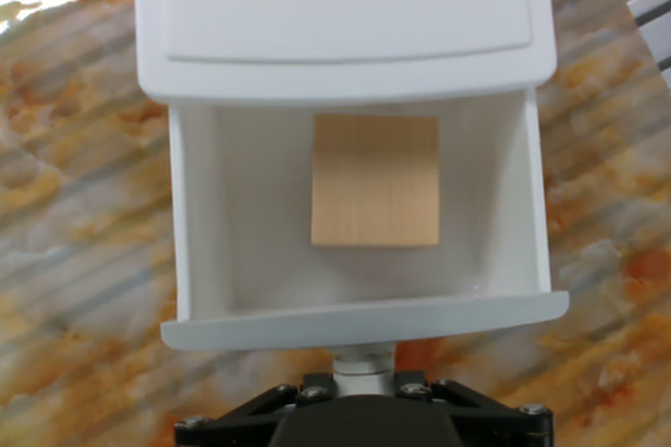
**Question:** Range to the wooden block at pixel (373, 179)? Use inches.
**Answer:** 10.5 in

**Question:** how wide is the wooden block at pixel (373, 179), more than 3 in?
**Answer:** no

